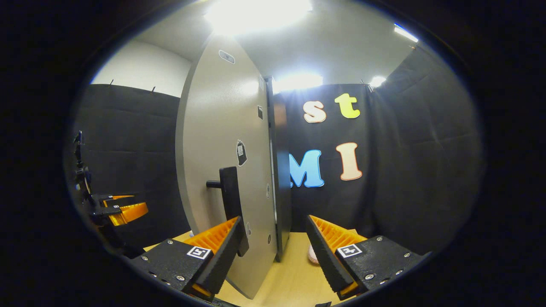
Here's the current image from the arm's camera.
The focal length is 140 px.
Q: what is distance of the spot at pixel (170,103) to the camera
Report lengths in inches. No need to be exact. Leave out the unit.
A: 29
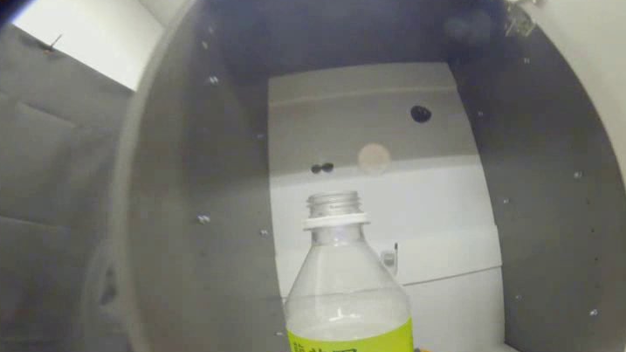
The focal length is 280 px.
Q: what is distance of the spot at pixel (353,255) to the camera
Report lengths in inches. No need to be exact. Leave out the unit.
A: 4
